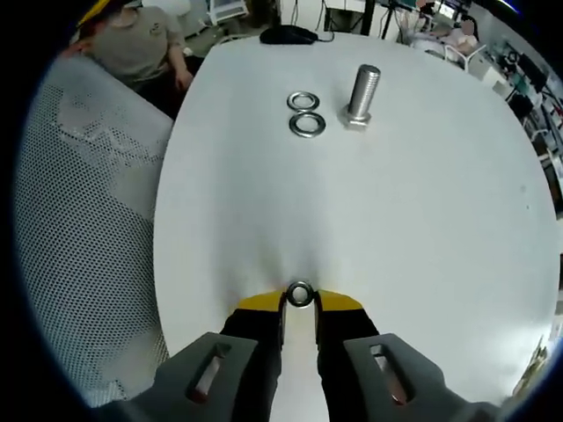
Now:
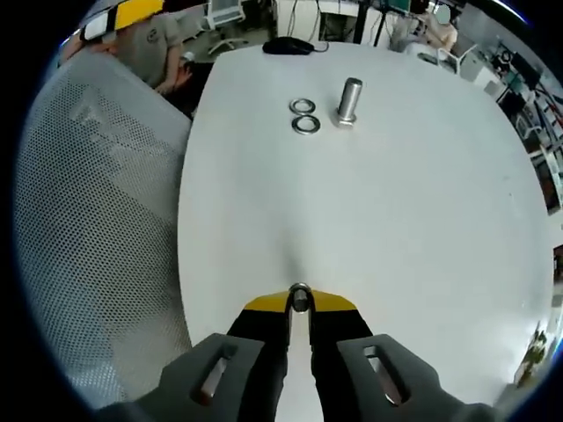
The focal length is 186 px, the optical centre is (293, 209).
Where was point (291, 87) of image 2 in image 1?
[291, 80]
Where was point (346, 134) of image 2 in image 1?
[357, 136]
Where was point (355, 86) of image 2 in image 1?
[371, 75]
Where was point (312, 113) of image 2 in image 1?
[316, 110]
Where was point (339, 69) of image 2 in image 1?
[346, 60]
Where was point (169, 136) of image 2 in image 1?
[147, 138]
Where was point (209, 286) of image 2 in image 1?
[191, 321]
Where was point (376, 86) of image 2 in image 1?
[388, 81]
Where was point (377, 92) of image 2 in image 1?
[391, 88]
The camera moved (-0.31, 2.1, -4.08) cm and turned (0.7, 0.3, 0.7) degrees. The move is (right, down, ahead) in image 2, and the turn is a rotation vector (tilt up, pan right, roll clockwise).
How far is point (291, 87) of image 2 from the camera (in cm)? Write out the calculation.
Match in image 1: (291, 80)
Lens distortion: too large to triangulate
Depth ~ 24.4 cm
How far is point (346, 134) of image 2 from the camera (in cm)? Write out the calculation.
Match in image 1: (357, 136)
Lens distortion: too large to triangulate
Depth ~ 20.9 cm
